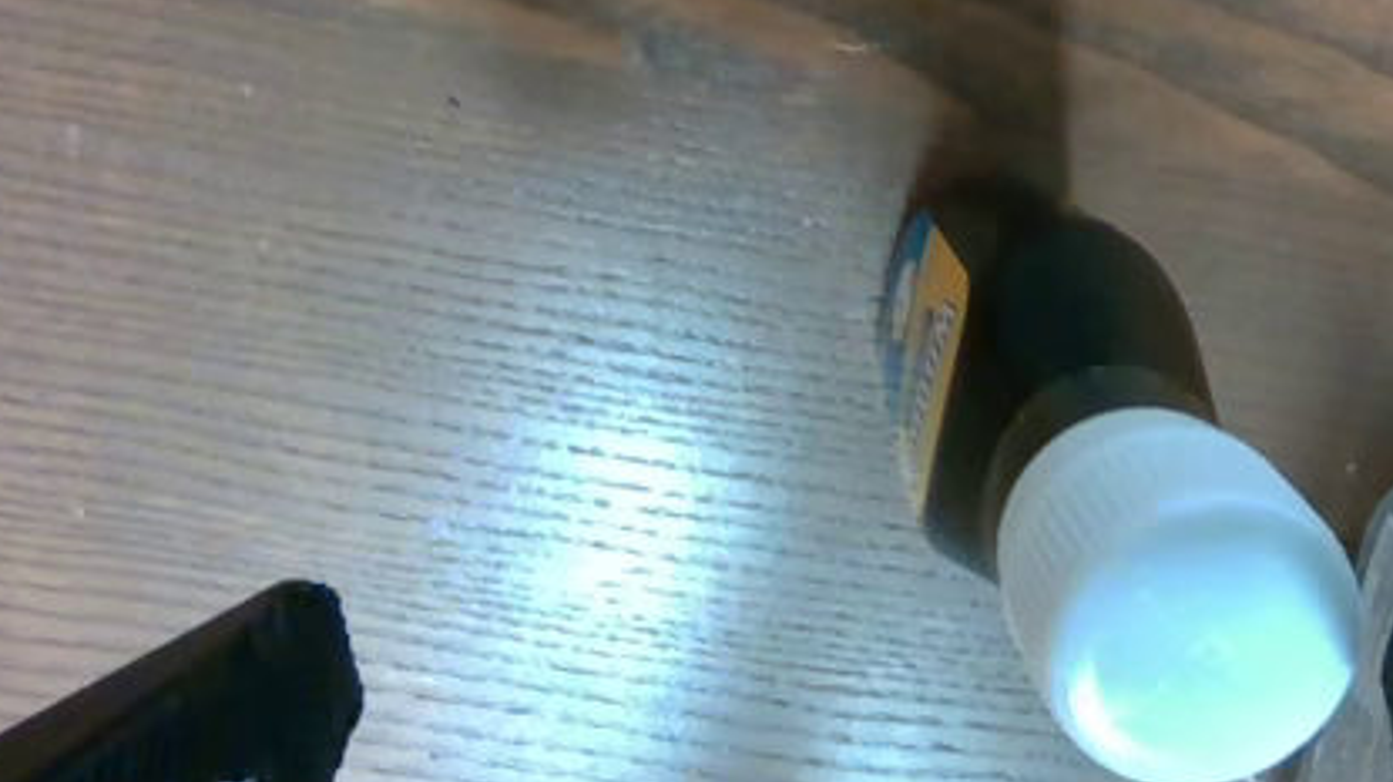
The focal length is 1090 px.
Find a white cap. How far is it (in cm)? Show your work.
Pixel: (1176, 568)
Opposite edges: (1055, 715), (1285, 484)
Span in the image = sqrt((1285 - 1055)**2 + (715 - 484)**2) = 326 px
Actual span ~ 2.9 cm
Depth = focal length * actual span / span in the image = 1090 * 2.9 / 326 = 9.7 cm
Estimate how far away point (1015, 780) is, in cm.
22.8
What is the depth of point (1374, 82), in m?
0.202
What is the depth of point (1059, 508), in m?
0.101
